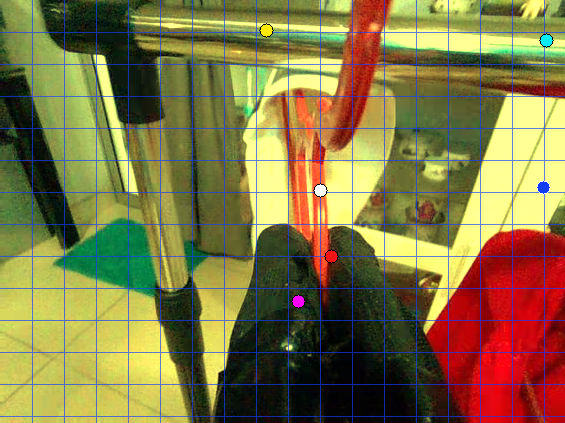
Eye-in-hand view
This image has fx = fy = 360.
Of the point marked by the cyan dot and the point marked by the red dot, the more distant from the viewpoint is the point marked by the cyan dot.
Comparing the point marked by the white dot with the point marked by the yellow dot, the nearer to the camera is the point marked by the white dot.
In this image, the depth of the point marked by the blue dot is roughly 22.0 inches.
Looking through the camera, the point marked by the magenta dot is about 2.5 inches away.
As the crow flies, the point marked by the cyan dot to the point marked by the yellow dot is 4.0 inches.
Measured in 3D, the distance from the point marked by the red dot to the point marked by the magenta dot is 0.8 inches.
